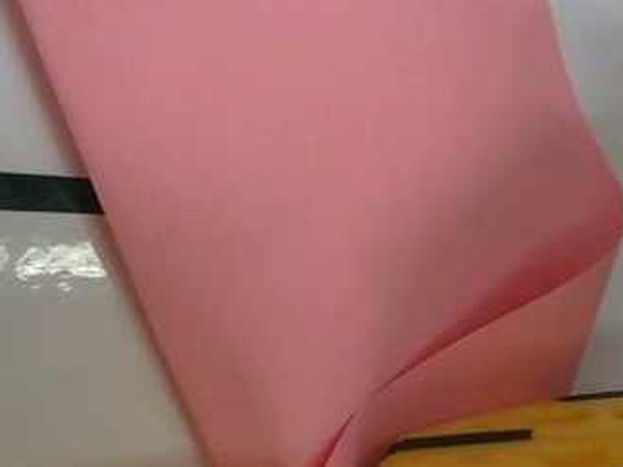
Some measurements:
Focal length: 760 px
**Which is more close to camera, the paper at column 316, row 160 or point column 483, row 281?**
the paper at column 316, row 160

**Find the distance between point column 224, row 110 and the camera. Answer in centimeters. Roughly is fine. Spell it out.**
ten centimetres

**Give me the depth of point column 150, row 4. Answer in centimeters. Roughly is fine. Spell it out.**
nine centimetres

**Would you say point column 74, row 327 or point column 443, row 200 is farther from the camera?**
point column 443, row 200

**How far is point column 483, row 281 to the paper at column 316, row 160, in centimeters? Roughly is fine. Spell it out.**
four centimetres

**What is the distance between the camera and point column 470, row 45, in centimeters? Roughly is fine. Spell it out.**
thirteen centimetres

